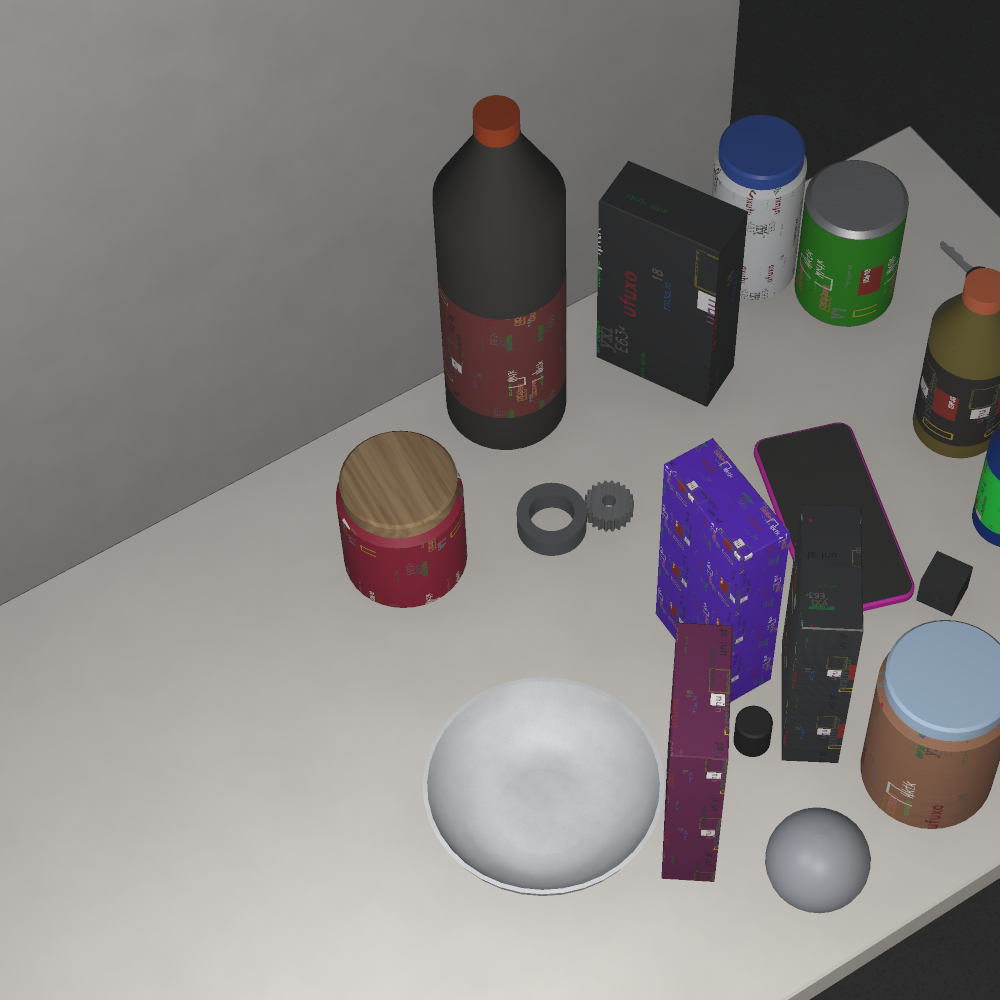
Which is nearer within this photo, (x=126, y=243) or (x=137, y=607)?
(x=137, y=607)

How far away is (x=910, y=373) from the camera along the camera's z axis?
1.858 m

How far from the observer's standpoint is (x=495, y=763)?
168.1cm

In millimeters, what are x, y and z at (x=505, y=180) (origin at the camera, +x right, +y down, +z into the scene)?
(4, -204, 1614)

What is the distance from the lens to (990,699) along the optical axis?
1.556m

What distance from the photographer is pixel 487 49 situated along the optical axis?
6.625 ft

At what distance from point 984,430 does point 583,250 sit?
61.1 cm

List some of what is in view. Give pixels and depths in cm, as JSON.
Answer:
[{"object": "jar", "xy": [935, 725], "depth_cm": 154.7}, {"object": "block", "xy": [944, 583], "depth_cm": 172.7}]

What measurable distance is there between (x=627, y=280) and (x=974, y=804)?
1.430 ft

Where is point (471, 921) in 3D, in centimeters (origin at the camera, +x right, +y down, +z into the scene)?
(-1.8, 27.1, 162.7)

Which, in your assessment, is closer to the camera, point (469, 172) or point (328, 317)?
point (469, 172)

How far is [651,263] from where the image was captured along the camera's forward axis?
174.6cm

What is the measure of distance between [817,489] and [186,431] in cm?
62.1

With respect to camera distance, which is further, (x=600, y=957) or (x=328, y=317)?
(x=328, y=317)

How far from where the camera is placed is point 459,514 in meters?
1.703

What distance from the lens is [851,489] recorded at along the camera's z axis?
1.794 metres

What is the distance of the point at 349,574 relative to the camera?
1.758 m

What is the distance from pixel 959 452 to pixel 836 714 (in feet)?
0.901
